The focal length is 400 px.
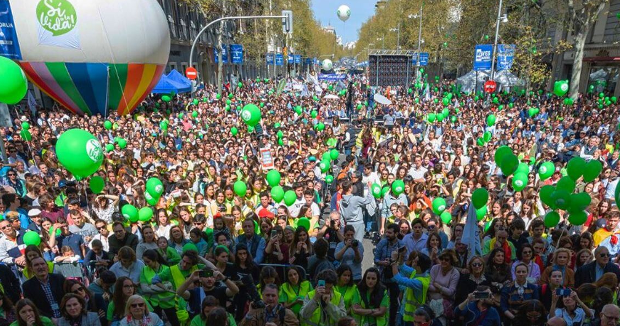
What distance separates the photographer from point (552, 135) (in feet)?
37.8

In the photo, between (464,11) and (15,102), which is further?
(464,11)

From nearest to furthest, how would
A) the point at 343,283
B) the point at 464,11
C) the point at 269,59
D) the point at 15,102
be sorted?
the point at 343,283 < the point at 15,102 < the point at 464,11 < the point at 269,59

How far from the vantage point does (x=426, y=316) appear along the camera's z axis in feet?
10.7

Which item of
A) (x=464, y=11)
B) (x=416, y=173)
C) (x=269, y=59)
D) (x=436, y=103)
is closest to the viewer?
(x=416, y=173)

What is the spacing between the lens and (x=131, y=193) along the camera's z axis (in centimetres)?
715

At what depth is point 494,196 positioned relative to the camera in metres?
6.90

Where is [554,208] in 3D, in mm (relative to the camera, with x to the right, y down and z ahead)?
(3328, 616, 5382)

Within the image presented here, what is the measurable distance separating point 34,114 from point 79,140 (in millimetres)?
11634

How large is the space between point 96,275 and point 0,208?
2816 millimetres

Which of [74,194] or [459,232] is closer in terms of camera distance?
[459,232]

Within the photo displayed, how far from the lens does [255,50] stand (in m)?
37.2

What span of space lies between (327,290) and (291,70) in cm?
6301

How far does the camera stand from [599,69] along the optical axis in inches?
967

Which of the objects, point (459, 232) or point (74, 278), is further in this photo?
point (459, 232)

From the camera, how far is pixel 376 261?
15.1 ft

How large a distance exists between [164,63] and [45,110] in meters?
5.13

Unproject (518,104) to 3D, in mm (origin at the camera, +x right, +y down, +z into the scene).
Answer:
(10311, -2900, 19661)

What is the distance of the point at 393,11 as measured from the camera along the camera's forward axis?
6334cm

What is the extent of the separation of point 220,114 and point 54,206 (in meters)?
10.8

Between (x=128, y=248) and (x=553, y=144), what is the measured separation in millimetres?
11026

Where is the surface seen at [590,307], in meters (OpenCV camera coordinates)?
(2.66, 1.36, 3.74)

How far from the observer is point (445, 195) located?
7.20m
